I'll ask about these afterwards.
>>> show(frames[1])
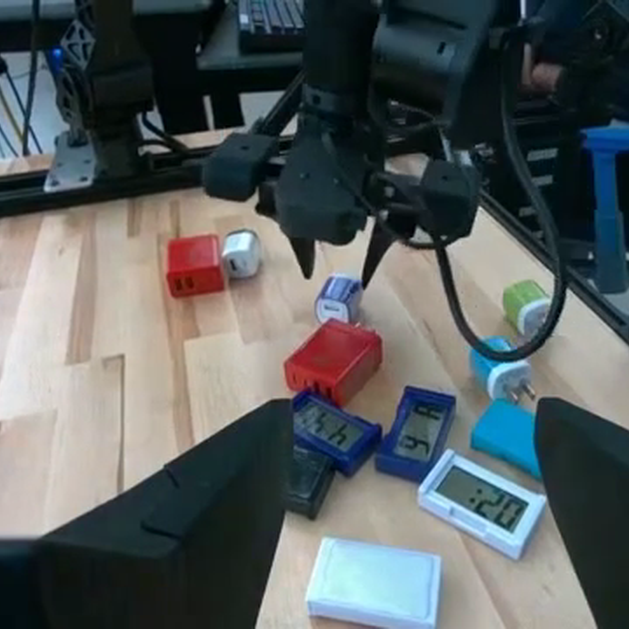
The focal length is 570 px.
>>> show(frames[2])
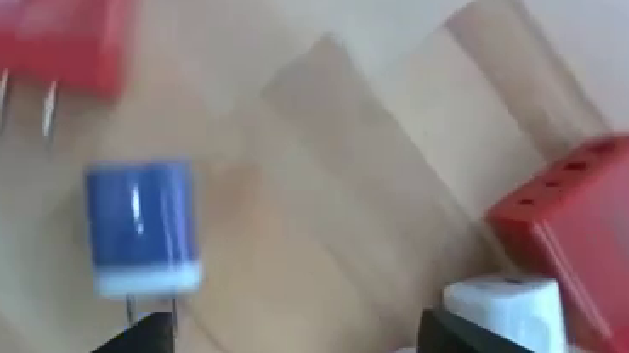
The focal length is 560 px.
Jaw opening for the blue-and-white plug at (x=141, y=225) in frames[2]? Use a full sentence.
A gripper closing on the blue-and-white plug at (x=141, y=225) in frames[2] needs an opening of about 1.1 in.
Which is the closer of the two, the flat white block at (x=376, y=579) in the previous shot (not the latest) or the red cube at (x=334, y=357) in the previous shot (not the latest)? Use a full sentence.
Depth-wise, of the flat white block at (x=376, y=579) in the previous shot (not the latest) and the red cube at (x=334, y=357) in the previous shot (not the latest), the nearer is the flat white block.
